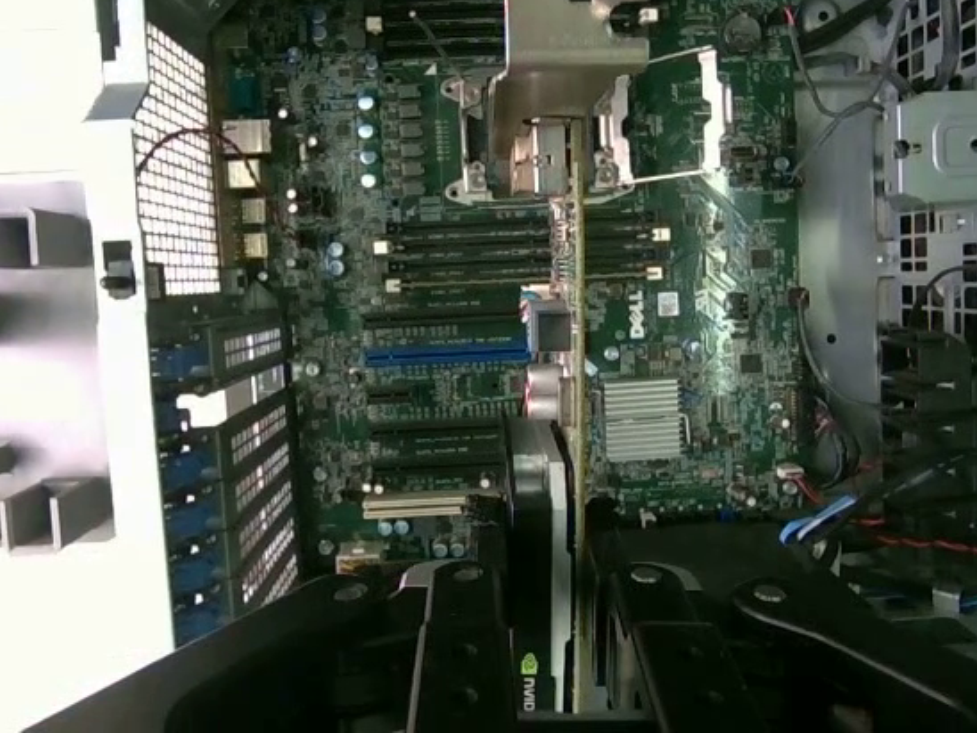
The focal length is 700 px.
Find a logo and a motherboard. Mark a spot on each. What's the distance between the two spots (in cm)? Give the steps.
Logo: at (639, 295), depth ≈ 39.1 cm
Motherboard: at (457, 300), depth ≈ 38.7 cm
Difference across the image ≈ 10.1 cm
Depth difference = 39.1 - 38.7 = 0.4 cm
Distance = √(difference across the image² + depth difference²) = √(10.1² + 0.4²) = 10.1 cm
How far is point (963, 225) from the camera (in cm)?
34.9
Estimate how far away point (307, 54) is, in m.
0.379
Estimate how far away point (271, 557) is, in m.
0.338
